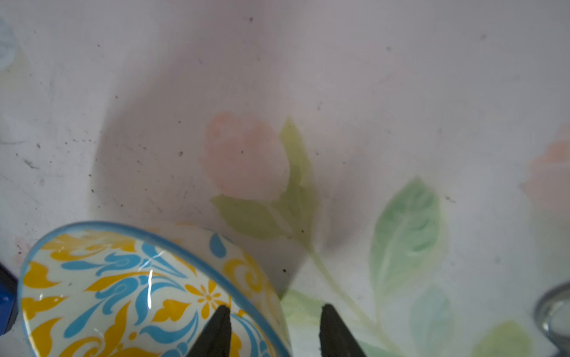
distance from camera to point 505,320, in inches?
4.2 in.
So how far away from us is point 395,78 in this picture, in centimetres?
8.9 cm.
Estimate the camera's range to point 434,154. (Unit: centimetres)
9.4 cm.
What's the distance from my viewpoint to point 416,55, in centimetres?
8.6 cm.
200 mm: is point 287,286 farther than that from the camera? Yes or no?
No.
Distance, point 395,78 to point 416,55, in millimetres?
9 mm.
